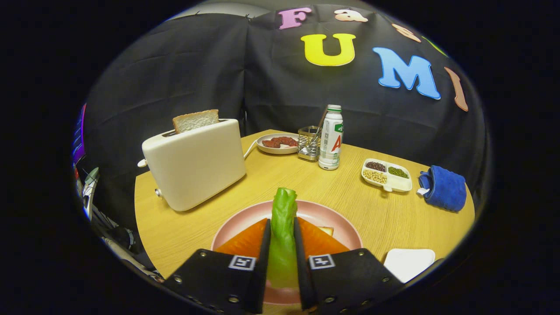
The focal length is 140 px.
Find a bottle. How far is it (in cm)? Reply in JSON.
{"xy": [330, 138], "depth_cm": 35.5}
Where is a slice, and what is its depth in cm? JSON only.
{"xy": [196, 120], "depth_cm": 23.1}
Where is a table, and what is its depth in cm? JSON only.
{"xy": [350, 192], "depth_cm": 30.0}
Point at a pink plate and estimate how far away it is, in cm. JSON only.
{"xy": [337, 218], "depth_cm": 20.2}
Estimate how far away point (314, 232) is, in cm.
10.6
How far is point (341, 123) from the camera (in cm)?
33.5
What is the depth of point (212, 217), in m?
0.236
